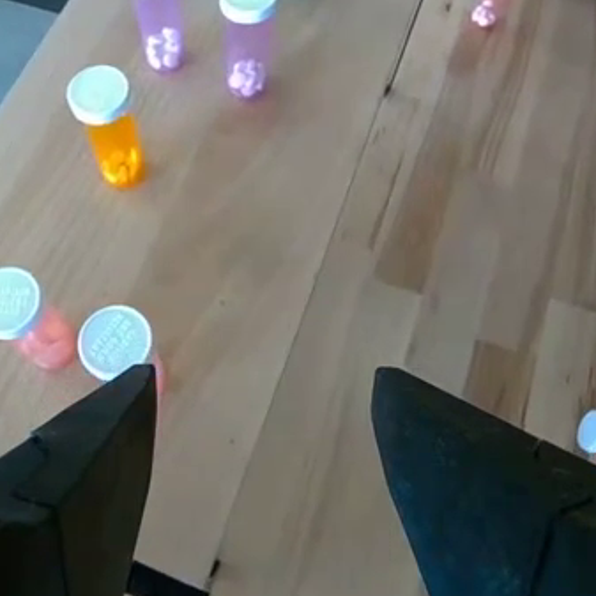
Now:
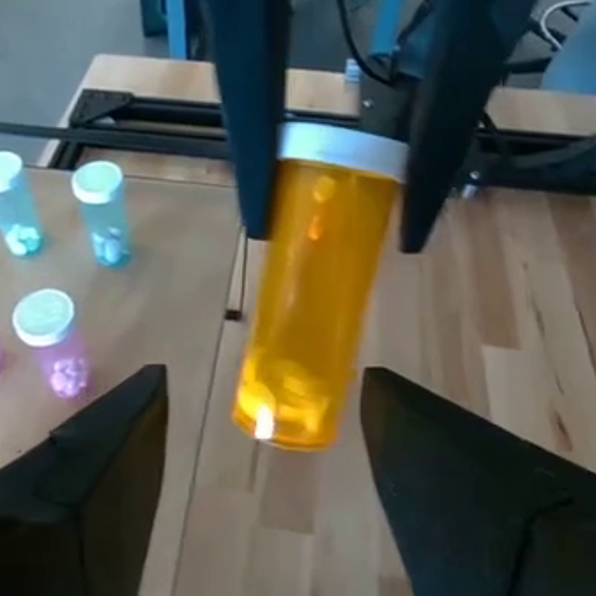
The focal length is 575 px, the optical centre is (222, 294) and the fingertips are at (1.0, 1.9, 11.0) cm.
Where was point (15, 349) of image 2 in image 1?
[198, 46]
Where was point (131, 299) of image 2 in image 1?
[306, 25]
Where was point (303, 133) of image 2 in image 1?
out of view
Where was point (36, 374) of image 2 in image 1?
[216, 72]
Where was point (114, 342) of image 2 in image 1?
[288, 57]
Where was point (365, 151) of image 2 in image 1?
out of view
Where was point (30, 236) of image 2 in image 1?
out of view
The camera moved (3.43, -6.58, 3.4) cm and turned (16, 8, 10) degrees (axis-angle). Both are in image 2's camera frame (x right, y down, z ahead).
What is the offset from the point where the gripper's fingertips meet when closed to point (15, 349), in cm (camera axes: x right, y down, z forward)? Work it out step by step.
Match in image 1: (198, 46)
Lens distortion: small
Corrected for the turn = (198, 46) rotated by (-16, -8, -10) degrees = (94, 231)
Parallax in y = 231 - 349 = -118 px
Pixels from centre = 231 - 294 = -63 px
Depth = (focal length · move down - pixels from centre · move ahead) / parallax = (575 · (-6.58) - (-63) · 3.4) / (-118) = (-3783.5 - (-214.2)) / (-118) = -3569.3 / (-118) = 30.2 cm
Right of the camera = (x - centre x) · depth / focal length = (15 - 222) · 30.2 / 575 = -10.9 cm
Down from the camera = (y - centre y) · depth / focal length = (349 - 294) · 30.2 / 575 = 2.9 cm
From the fingertips = (right, down, depth) - fingertips = (-10.9, 2.9, 30.2) - (1.0, 1.9, 11.0) = (-11.9, 1.0, 19.2) cm
Would closing now pinch that exact spot? no
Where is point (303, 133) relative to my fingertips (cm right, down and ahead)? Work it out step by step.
Match in image 1: out of view, so can't triangulate
Estimated depth ≈ 11.2 cm
Right of the camera = (x - centre x) · depth / focal length = (303 - 222) · 11.2 / 575 = 1.6 cm
Down from the camera = (y - centre y) · depth / focal length = (133 - 294) · 11.2 / 575 = -3.1 cm
From the fingertips = (right, down, depth) - fingertips = (1.6, -3.1, 11.2) - (1.0, 1.9, 11.0) = (0.6, -5.0, 0.2) cm
Would closing now pinch that exact spot? no
